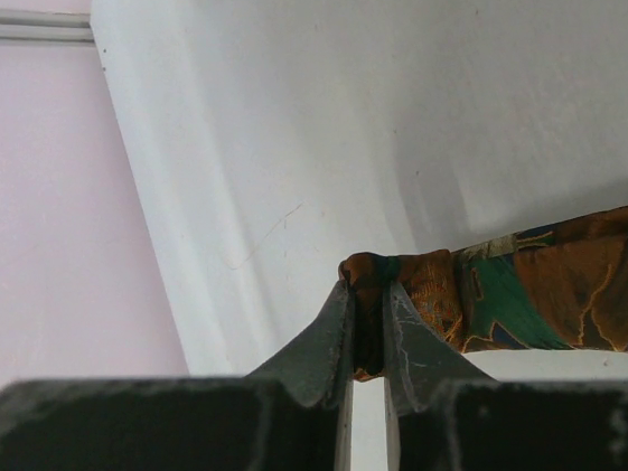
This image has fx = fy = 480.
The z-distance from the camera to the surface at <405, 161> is 19 cm.
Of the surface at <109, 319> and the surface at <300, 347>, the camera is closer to the surface at <300, 347>.
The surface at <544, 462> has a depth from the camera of 3 cm.
